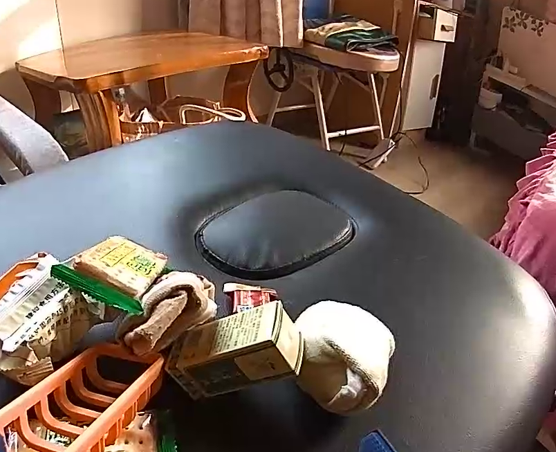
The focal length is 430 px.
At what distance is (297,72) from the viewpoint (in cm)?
160.2

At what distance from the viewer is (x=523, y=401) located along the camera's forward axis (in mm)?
261

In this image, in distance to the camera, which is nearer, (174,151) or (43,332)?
(43,332)

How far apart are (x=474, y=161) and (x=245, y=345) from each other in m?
2.15

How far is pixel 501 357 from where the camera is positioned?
0.29 m

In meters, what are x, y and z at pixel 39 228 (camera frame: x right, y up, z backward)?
(-0.231, 0.004, -0.371)

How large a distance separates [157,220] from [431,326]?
0.870 ft

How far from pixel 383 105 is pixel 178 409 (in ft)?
6.09

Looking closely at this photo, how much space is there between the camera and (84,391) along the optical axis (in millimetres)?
205

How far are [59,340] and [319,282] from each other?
208 mm

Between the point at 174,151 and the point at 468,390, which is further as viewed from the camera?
the point at 174,151

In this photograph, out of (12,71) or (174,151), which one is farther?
(12,71)

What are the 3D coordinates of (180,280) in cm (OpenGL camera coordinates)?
(-5.5, -3.1, -23.7)

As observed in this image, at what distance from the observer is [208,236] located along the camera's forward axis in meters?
0.38

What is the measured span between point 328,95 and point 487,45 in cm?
112.0

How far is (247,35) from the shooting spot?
1.43 m

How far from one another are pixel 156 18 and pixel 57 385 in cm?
147.0

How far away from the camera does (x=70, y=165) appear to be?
1.603 ft

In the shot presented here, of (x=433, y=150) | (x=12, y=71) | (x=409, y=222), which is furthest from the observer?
(x=433, y=150)

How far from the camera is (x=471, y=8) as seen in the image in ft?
6.59

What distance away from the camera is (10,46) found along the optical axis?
102.7cm

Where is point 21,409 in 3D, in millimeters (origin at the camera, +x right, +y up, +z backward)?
(-117, -83, -158)

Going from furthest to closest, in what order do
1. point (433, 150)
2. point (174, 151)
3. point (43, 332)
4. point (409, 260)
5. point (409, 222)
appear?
point (433, 150)
point (174, 151)
point (409, 222)
point (409, 260)
point (43, 332)
